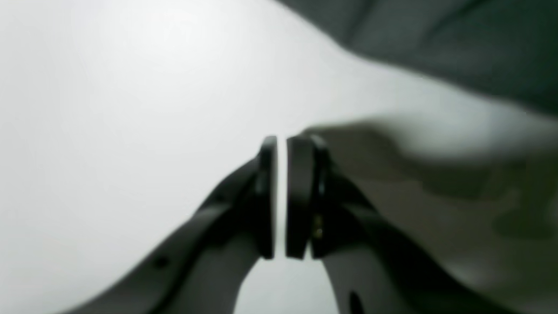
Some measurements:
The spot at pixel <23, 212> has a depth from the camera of 172 mm.
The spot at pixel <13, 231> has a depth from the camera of 182 mm.
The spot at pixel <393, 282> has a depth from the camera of 55 mm.
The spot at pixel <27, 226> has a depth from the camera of 177 mm.
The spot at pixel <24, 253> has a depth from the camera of 189 mm.
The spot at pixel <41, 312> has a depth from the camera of 219 mm.
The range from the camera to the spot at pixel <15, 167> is 157 mm.
